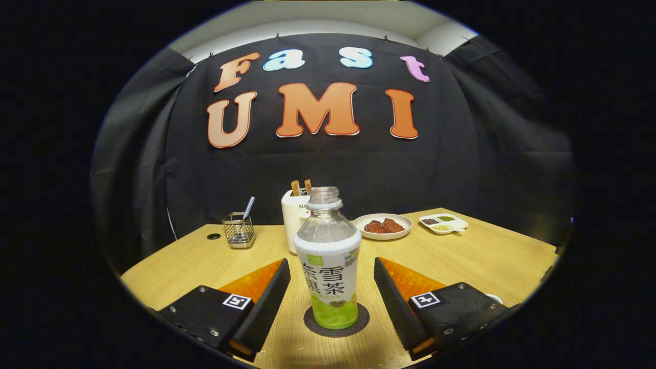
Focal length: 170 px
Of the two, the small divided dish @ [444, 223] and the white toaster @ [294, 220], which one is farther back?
The small divided dish is further away.
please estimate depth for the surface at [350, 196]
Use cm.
About 64.4 centimeters.
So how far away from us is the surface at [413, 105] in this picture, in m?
Depth: 0.641 meters.
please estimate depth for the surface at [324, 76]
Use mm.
It's 579 millimeters away.
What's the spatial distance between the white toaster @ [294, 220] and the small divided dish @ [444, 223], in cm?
roughly 43.4 centimeters
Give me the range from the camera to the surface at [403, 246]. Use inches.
Maybe 13.1 inches.
